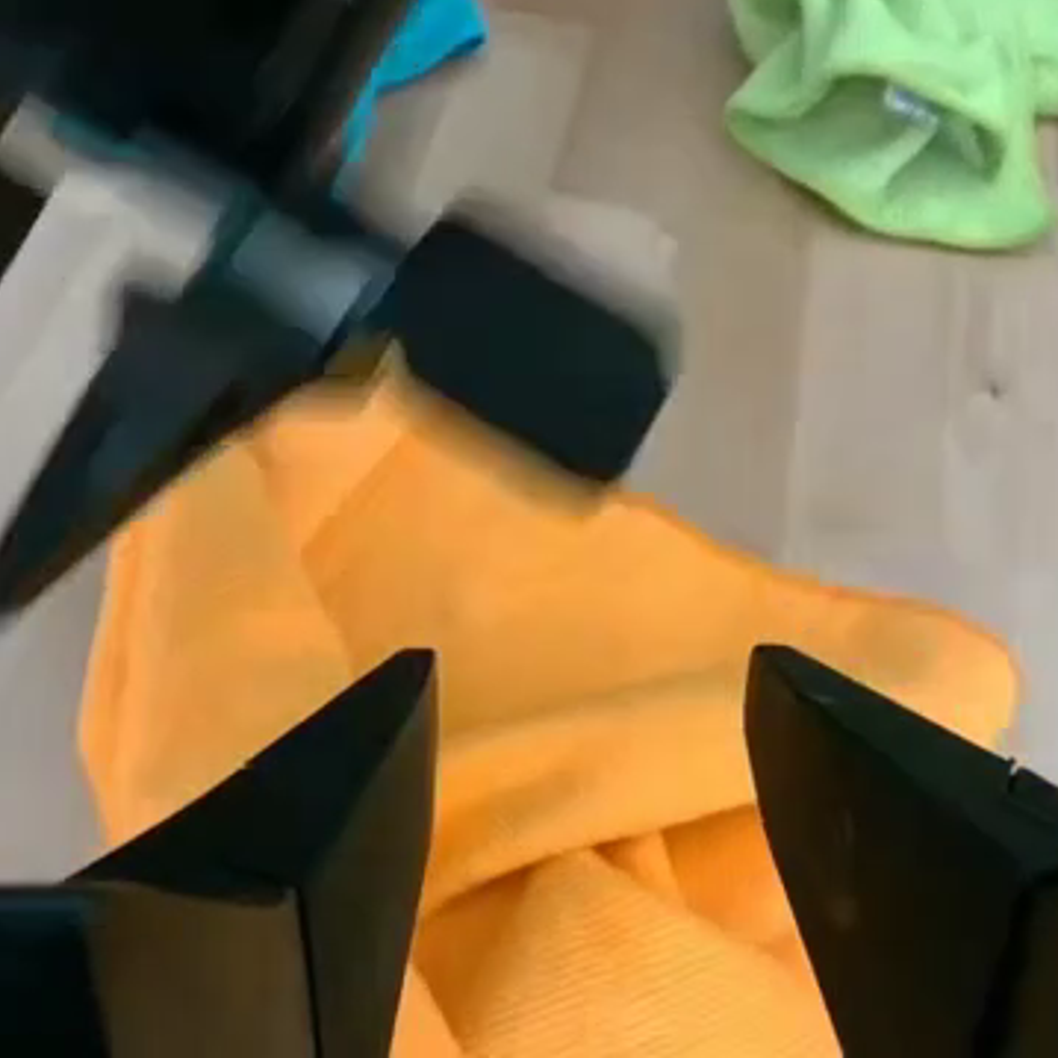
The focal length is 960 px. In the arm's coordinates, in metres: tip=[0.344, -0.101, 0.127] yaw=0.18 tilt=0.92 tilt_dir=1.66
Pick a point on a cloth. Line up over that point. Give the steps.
Cloth: pixel (891, 98)
Spot straight below the gripper: (484, 914)
Offset right in the picture ≈ 0.138 m
Offset up in the picture ≈ 0.267 m
Picture right, in the arm's axes = (cos(yaw), sin(yaw)) = (cos(0.18), sin(0.18)) = (0.984, 0.179)
Picture up, in the arm's axes = (-sin(yaw), cos(yaw)) = (-0.179, 0.984)
Move = offset right × picture right + offset up × picture up = 0.138 × (0.984, 0.179) + 0.267 × (-0.179, 0.984) = (0.088, 0.287) m
Target = tip + move = (0.344, -0.101) + (0.088, 0.287) = (0.432, 0.186) m
Distance to move = √(0.088² + 0.287²) = 0.300 m
Already lined up (within 0.02 m)? 0.300 ≥ 0.02, so no
